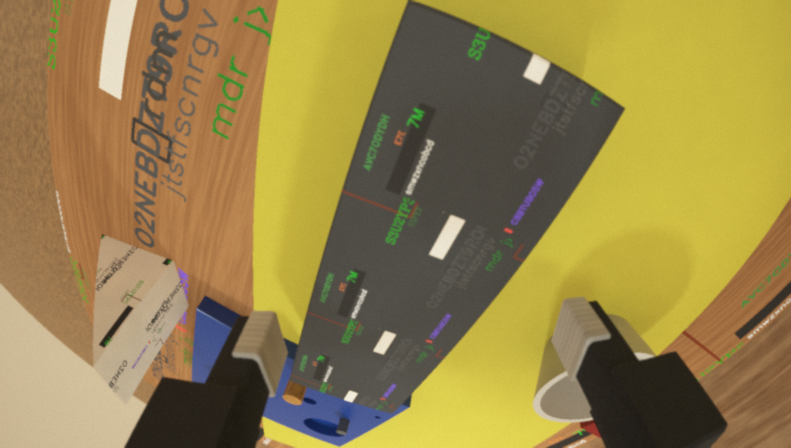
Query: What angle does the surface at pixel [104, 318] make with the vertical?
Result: 0°
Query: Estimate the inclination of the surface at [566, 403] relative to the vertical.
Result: 16°
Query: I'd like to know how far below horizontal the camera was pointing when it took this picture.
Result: 54°
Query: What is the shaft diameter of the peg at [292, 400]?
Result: 1.3 centimetres
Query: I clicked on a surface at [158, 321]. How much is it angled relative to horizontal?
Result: 90°
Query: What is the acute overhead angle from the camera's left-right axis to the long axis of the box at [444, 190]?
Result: 70°
